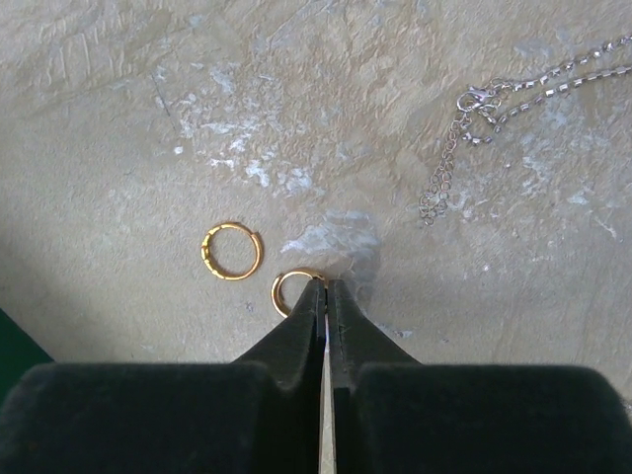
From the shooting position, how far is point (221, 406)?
3.2 cm

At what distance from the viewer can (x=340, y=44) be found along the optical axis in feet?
0.432

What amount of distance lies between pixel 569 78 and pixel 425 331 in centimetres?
9.3

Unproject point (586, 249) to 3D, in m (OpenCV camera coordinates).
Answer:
(0.090, 0.004, 0.138)

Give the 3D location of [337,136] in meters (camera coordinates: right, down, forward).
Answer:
(0.007, -0.032, 0.139)

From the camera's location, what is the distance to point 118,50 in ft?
0.461

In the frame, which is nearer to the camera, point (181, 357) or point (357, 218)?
point (357, 218)

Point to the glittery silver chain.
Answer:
(580,82)

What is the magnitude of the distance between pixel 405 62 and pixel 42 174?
0.428 feet

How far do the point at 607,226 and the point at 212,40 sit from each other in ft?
0.459

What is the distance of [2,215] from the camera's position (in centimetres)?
16.1

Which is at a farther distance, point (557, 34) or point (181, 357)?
point (181, 357)

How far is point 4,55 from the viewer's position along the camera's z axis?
0.478 feet

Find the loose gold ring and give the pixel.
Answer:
(231, 251)

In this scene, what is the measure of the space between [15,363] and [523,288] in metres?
0.188

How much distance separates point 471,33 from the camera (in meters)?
0.126

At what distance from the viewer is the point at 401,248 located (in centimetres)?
14.6

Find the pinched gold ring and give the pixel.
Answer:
(288, 287)

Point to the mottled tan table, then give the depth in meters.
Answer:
[102,118], 0.147 meters

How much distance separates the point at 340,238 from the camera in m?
0.148

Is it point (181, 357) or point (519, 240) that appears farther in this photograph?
point (181, 357)
